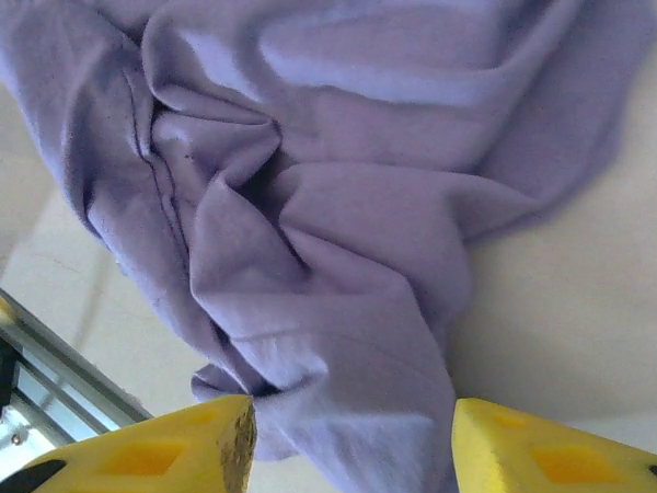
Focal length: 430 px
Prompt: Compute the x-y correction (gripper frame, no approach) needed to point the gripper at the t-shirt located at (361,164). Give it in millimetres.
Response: right by 2 mm, up by 37 mm

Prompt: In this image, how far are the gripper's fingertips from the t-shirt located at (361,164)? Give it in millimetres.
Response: 83 mm

